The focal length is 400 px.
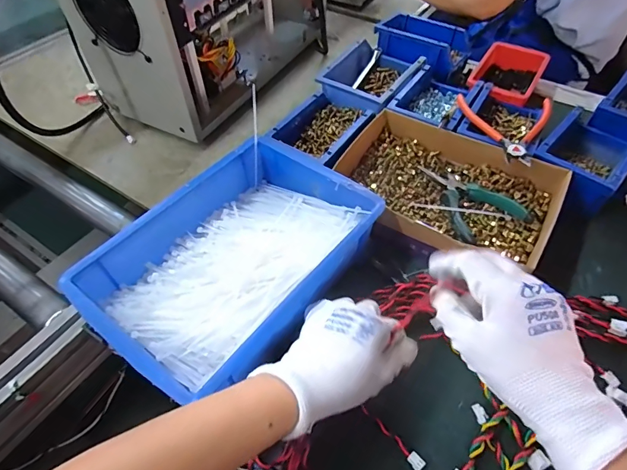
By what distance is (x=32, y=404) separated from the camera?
45.4 centimetres

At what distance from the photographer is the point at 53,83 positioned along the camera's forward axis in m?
0.85

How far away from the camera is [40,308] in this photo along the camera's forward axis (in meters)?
0.49

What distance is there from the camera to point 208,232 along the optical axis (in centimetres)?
48.4

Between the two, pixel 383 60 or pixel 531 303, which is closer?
pixel 531 303

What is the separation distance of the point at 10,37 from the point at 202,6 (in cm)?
59.9

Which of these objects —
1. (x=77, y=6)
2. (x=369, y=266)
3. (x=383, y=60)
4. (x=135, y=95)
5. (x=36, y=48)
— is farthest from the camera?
(x=36, y=48)

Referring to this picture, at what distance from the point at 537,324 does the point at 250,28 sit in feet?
2.90

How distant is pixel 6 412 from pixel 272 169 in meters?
0.41

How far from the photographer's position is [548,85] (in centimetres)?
72.0

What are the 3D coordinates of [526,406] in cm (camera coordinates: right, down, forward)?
(13.5, 10.8, 25.1)

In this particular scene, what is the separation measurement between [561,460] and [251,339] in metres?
0.24

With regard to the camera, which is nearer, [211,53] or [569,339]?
[569,339]

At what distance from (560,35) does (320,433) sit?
36.07 inches

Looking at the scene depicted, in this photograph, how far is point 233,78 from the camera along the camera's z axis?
739mm

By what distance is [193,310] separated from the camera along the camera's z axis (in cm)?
41.0

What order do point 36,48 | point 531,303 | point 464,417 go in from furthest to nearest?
point 36,48, point 464,417, point 531,303

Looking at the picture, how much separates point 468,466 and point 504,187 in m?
0.34

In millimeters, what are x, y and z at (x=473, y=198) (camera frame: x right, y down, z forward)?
(208, -47, 516)

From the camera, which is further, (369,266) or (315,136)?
(315,136)

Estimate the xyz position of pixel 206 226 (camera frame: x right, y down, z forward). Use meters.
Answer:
(-0.133, -0.010, 0.494)

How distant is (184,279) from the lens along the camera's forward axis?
440 millimetres

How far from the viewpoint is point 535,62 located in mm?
696
